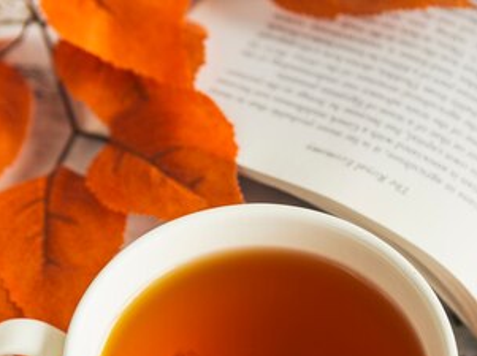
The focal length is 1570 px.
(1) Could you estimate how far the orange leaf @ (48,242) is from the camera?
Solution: 45.1 cm
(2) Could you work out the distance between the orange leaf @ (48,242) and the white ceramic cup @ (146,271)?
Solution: 6.0 cm
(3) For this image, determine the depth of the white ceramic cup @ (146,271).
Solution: 40.5 cm
